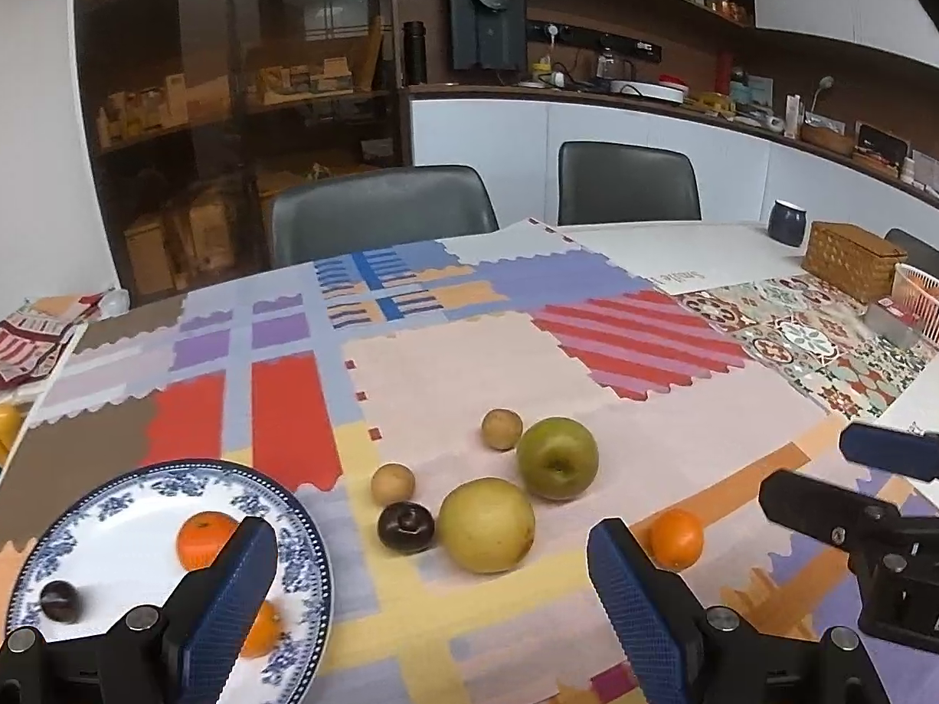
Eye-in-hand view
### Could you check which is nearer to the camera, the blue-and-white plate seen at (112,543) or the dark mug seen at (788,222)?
The blue-and-white plate.

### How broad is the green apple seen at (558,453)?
4.6 cm.

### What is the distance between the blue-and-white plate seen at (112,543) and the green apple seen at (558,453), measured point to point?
28.4 cm.

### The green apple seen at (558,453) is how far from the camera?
25.3 cm.

